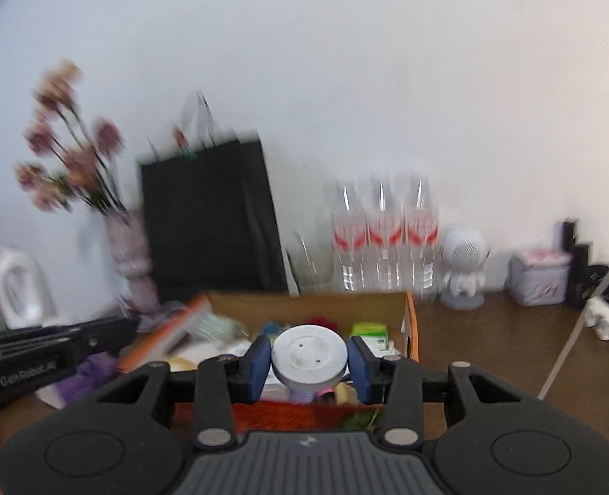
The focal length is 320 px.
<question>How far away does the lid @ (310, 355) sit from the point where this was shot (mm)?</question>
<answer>134</answer>
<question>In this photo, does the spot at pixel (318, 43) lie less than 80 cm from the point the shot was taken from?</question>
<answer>Yes.</answer>
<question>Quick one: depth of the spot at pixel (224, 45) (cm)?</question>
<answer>55.1</answer>
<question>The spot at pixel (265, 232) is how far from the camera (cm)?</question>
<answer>57.8</answer>
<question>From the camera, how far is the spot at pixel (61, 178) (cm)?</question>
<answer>56.2</answer>
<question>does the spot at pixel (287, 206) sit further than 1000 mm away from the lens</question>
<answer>No.</answer>
